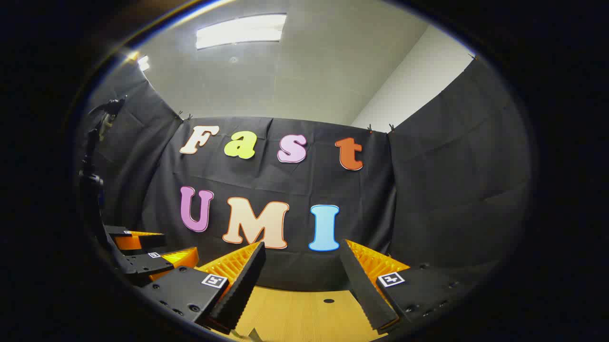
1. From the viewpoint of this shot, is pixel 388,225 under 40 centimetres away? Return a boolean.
False
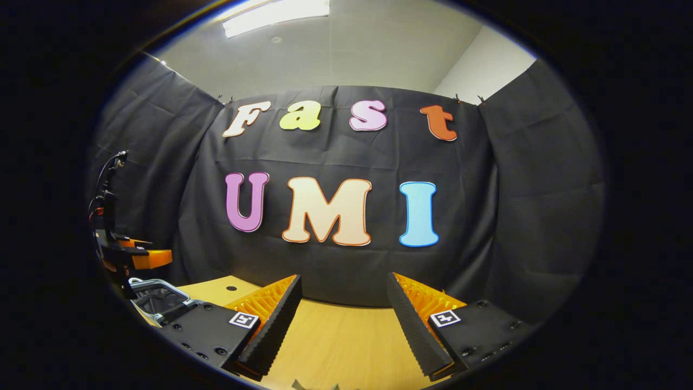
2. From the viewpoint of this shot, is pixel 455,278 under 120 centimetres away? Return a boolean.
True
